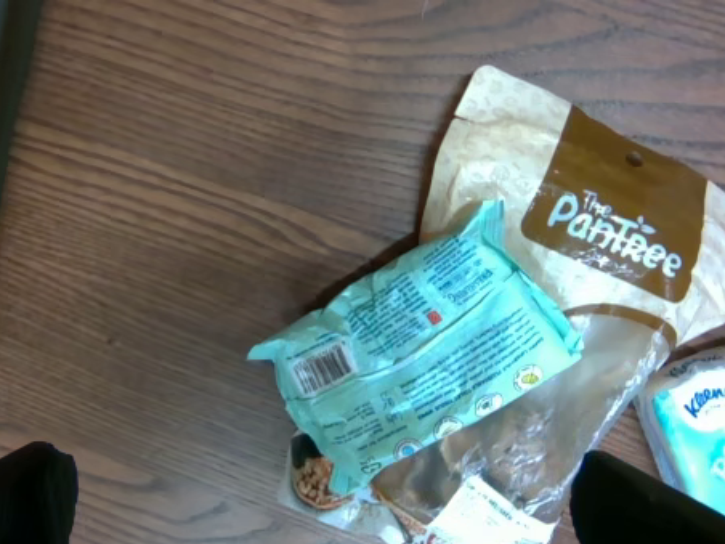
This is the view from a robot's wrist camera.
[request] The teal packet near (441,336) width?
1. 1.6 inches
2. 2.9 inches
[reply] 2
